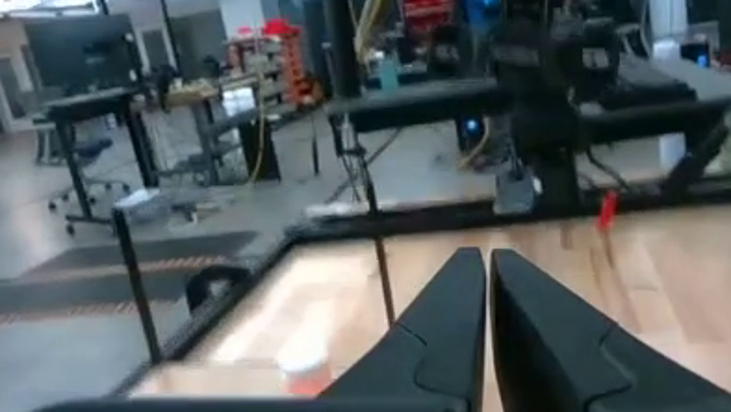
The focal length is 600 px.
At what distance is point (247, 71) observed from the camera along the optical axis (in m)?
4.13

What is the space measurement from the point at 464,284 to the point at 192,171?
4415 mm

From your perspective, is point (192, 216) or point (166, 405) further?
point (192, 216)

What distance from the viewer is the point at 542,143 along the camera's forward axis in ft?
2.33

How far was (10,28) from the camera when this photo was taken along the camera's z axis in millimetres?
4574

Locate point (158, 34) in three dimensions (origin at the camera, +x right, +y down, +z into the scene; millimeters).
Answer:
(-1470, -1235, 4408)

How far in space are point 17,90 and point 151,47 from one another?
1.12 metres

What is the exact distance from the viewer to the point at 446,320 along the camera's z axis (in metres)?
0.08

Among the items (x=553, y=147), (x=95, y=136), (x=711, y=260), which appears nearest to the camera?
(x=711, y=260)

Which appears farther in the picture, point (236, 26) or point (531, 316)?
point (236, 26)

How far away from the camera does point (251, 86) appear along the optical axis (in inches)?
162.57

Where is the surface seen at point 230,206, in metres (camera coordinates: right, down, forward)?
(-0.730, -0.001, 3.418)

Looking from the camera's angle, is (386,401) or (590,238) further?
(590,238)

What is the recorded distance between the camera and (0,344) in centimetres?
255.9

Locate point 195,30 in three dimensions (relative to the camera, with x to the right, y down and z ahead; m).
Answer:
(-1.209, -1.265, 4.394)

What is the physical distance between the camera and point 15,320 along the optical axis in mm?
2746

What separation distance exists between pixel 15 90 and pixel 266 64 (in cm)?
200.8

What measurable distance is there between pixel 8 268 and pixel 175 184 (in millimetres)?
1077

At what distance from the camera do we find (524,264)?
95 millimetres

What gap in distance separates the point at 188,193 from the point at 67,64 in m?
1.11

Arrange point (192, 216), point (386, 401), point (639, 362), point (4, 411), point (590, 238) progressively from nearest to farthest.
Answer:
point (386, 401) < point (639, 362) < point (590, 238) < point (4, 411) < point (192, 216)

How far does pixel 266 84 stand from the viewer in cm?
415.2
